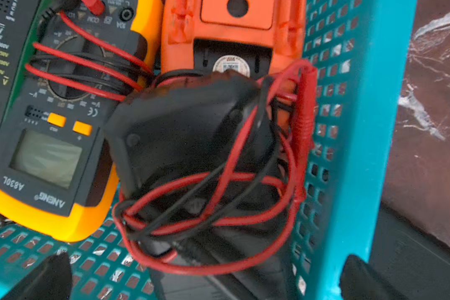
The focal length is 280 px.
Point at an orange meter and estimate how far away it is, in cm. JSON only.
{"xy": [234, 14], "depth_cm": 15.8}
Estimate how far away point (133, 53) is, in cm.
16.2
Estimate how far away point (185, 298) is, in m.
0.129
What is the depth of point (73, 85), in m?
0.152
